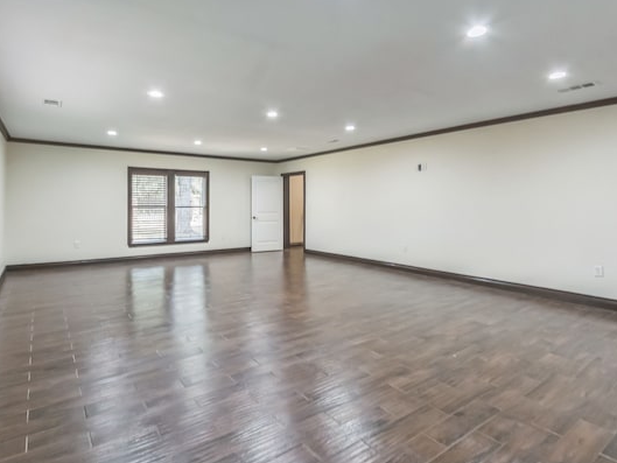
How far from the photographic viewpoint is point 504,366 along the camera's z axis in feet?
9.67

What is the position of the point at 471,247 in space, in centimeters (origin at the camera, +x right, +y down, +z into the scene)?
(247, 25, 596)

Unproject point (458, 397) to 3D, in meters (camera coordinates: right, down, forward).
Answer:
(0.94, 1.05, 2.46)

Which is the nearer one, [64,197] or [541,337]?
[541,337]

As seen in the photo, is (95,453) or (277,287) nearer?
(95,453)

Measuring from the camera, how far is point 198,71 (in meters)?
3.46

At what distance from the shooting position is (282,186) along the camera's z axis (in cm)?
986

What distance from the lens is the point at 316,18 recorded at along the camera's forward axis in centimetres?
253

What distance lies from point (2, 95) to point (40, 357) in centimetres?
305

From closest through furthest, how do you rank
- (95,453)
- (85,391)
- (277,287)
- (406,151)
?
(95,453), (85,391), (277,287), (406,151)

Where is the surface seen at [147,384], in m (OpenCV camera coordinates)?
(-1.09, 1.03, 2.50)

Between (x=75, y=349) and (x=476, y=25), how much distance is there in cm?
391

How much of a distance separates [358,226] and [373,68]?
4.63 meters

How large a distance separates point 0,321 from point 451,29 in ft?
16.0

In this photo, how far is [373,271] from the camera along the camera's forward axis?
6963mm

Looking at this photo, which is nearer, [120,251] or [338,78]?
[338,78]

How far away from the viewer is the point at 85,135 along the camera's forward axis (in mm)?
6375

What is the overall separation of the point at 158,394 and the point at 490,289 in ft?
15.6

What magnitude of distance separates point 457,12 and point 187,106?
10.5ft

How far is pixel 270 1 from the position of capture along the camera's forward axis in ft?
7.61

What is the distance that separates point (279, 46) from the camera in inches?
116

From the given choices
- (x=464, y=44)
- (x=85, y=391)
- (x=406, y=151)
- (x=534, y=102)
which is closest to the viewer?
(x=85, y=391)

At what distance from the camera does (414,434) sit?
2037mm
